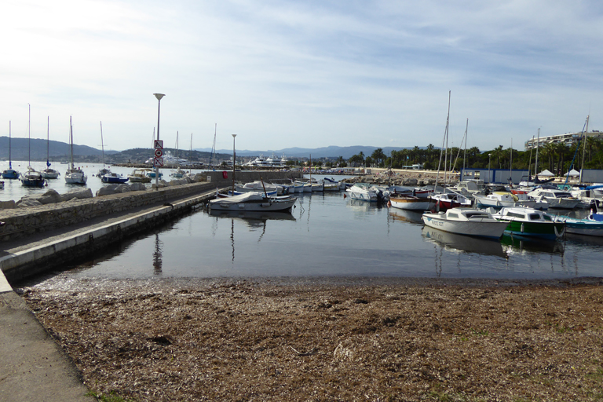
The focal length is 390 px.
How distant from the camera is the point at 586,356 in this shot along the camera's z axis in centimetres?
576

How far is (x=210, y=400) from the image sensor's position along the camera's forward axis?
14.8 feet

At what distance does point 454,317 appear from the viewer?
8.14m

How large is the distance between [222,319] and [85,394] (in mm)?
3757

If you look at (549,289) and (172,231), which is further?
(172,231)

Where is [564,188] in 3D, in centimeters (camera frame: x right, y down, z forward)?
(3501, -162, 5175)

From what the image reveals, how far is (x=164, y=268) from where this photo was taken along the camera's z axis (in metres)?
14.2

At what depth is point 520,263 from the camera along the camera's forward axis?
1742 centimetres

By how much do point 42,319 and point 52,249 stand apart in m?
5.77

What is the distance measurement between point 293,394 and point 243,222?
24.3m

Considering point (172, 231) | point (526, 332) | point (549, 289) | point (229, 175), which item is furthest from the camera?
point (229, 175)

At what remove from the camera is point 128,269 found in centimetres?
1366

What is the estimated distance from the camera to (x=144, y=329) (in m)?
7.09

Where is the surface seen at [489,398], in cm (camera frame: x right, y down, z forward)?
(222, 233, 459)

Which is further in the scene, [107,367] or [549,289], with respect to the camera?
[549,289]

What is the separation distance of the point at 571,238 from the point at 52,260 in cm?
2714

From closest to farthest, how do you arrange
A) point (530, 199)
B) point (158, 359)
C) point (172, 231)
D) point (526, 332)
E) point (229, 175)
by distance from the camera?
point (158, 359), point (526, 332), point (172, 231), point (530, 199), point (229, 175)

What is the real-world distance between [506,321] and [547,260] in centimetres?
1260

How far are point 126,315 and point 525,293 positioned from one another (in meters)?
10.8

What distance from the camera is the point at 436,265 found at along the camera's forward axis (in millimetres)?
16297

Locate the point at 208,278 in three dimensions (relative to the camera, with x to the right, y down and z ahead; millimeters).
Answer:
(-3060, 2543, 12805)

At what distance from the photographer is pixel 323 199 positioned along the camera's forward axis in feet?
167

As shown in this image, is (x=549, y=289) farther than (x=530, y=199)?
No
